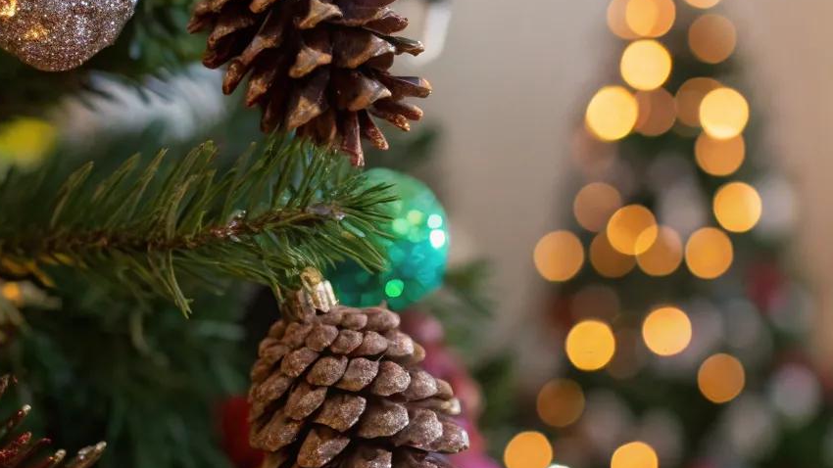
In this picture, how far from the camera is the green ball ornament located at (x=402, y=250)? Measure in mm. Around 414mm
